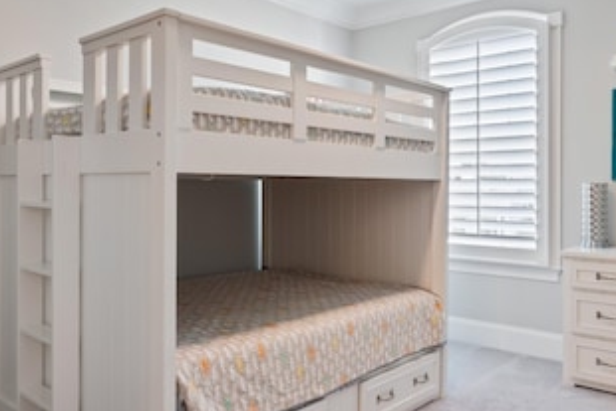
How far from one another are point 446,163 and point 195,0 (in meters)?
1.85

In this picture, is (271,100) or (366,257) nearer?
(271,100)

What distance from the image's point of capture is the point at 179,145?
5.89ft

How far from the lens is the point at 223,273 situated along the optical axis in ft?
12.5

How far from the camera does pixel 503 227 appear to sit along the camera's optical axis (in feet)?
13.6

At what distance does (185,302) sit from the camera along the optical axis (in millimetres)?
2756

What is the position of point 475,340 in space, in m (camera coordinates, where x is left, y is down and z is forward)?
(-1.16, 0.95, 4.27)

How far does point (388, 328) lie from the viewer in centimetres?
278

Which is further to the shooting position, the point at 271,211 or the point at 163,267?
the point at 271,211

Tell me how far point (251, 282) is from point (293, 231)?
0.67 metres

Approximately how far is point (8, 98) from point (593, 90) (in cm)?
336

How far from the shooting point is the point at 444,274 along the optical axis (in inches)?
127

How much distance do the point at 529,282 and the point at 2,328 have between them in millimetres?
3212

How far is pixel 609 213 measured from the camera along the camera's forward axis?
12.2 feet

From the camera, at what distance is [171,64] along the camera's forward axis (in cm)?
174

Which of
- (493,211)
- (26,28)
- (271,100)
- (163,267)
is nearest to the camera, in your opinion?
(163,267)

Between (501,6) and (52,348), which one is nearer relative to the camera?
(52,348)

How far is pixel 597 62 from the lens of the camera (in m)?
3.75

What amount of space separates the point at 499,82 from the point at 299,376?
8.98ft

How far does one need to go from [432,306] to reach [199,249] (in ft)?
4.84

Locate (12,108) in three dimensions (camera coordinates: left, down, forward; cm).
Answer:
(136, -45, 256)

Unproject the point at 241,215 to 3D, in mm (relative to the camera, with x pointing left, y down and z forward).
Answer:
(468, 64, 3966)

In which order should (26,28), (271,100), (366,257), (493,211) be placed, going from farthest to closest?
(493,211), (366,257), (26,28), (271,100)
